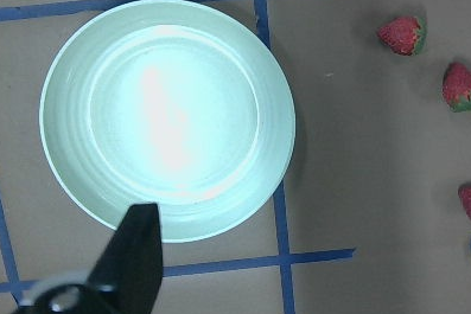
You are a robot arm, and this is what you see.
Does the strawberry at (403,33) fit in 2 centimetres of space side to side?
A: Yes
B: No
B
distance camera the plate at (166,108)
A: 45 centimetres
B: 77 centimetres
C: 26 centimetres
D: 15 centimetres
A
